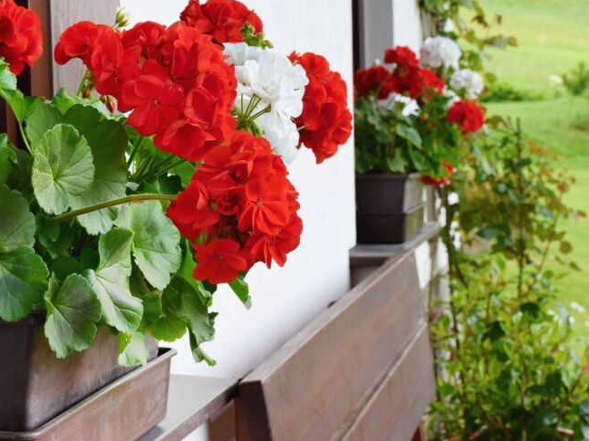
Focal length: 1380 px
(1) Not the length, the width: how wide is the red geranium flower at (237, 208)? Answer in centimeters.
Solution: 10.6 centimeters.
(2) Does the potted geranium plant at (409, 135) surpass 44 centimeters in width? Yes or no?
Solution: No.
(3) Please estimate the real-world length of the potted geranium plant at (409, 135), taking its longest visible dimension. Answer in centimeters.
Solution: 52.3 centimeters.
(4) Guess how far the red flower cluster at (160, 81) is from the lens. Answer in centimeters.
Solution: 118.4 centimeters.
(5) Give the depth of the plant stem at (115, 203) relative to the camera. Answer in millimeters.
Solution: 1201 millimeters.
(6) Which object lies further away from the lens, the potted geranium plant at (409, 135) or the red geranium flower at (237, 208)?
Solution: The potted geranium plant.
